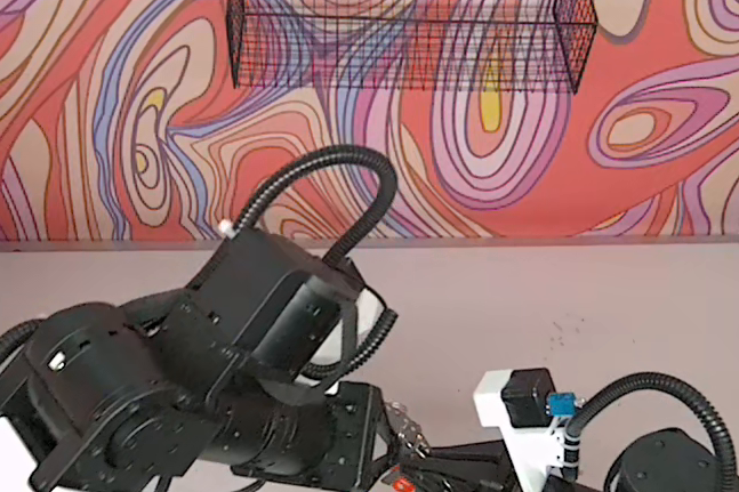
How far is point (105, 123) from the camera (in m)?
1.123
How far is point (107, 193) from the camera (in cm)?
121.1
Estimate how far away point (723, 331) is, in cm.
114.3
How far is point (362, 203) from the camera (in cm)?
123.8
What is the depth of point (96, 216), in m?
1.244
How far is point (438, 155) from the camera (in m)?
1.181
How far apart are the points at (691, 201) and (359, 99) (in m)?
0.530
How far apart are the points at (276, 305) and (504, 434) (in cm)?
21.5
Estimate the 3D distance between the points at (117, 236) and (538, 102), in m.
0.647
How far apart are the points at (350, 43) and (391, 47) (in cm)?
5.2
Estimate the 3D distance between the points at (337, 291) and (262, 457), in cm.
11.2
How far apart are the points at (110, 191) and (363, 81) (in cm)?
40.1
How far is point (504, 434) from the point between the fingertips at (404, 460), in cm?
10.9
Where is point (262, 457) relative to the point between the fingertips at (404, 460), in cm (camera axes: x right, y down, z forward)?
-9.2, -2.9, -16.9
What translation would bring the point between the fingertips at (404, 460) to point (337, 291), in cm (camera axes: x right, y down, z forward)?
-4.9, -12.0, -21.7
